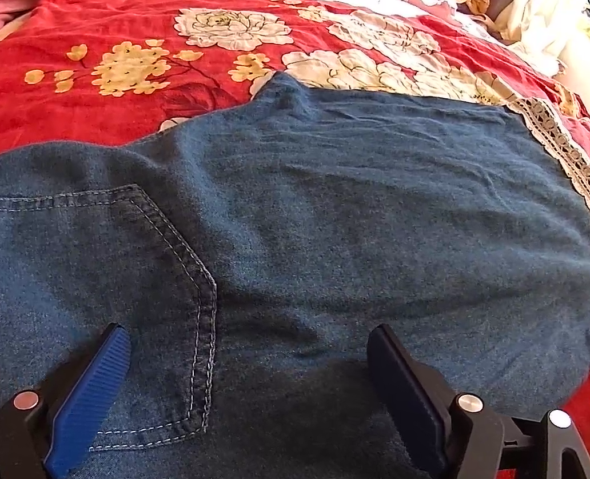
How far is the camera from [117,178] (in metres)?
0.131

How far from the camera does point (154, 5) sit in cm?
36.0

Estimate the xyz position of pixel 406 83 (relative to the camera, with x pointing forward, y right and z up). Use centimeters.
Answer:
(28.4, 10.3, 13.9)

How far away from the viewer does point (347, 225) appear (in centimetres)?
14.8

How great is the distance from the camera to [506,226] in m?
0.172

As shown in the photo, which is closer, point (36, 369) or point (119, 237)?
point (36, 369)

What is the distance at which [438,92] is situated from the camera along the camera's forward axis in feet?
0.955

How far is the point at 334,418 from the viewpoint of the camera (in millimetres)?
101

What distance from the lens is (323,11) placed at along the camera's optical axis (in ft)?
1.210

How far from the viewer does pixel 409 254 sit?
0.485 feet

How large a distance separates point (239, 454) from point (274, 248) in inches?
2.97

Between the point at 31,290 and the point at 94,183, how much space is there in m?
0.053

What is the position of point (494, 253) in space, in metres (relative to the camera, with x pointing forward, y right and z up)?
(0.159, 0.102, -0.007)

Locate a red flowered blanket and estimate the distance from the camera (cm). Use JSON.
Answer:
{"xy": [144, 19], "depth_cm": 26.7}

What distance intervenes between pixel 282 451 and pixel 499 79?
17.06 inches

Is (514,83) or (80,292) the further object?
(514,83)

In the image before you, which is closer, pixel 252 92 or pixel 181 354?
pixel 181 354
